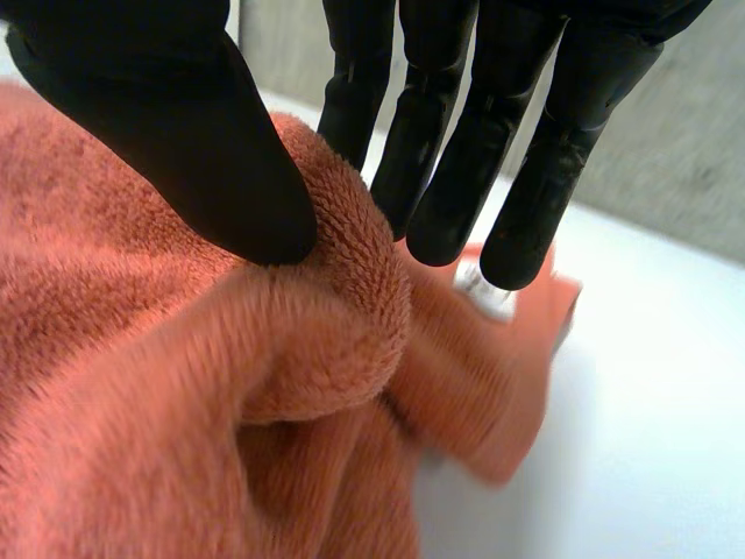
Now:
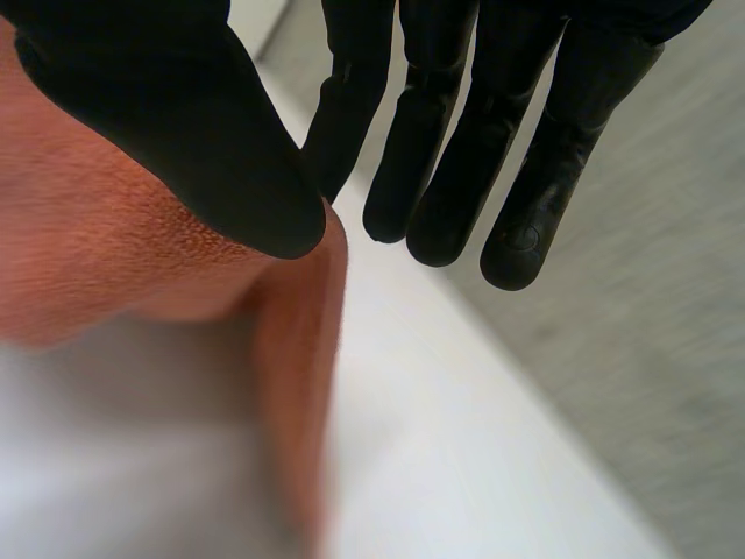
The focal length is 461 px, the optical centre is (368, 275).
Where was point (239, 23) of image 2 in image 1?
hidden
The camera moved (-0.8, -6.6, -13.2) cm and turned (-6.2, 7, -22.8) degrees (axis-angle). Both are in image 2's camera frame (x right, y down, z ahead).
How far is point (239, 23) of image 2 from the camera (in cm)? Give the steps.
In image 1: hidden, so can't triangulate
Depth: about 83.5 cm
